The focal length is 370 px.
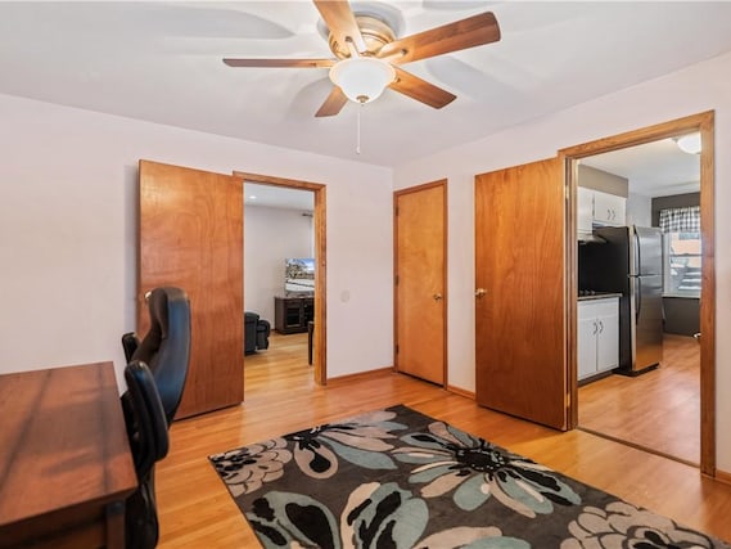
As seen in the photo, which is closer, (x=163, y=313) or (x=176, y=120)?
(x=163, y=313)

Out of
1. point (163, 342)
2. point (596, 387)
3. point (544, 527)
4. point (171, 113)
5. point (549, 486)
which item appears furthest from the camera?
point (596, 387)

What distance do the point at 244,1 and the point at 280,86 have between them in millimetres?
774

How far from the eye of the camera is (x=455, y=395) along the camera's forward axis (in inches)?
142

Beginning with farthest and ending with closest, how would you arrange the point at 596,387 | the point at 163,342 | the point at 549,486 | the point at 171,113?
the point at 596,387 > the point at 171,113 > the point at 549,486 > the point at 163,342

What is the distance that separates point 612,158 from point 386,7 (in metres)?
3.59

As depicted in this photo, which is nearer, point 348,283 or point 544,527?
point 544,527

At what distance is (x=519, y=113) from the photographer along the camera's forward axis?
9.36ft

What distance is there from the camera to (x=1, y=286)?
253cm

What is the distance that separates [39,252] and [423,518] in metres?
2.99

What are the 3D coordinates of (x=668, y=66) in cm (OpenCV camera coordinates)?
(178, -122, 218)

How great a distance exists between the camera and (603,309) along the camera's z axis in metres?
3.98

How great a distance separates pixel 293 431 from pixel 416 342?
1.81 metres

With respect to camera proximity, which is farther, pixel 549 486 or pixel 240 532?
pixel 549 486

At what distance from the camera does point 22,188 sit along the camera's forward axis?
8.51 ft

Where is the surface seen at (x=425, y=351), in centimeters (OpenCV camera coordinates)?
(66, 83, 404)

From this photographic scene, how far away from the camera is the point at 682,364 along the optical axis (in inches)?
179

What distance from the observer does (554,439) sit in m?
2.64

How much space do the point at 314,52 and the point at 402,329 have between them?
3047mm

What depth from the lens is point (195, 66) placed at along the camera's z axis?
2191 mm

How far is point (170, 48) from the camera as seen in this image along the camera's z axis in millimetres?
2011

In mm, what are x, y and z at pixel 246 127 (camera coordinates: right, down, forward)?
(-993, -1221, 3138)

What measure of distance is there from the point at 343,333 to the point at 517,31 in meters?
3.07
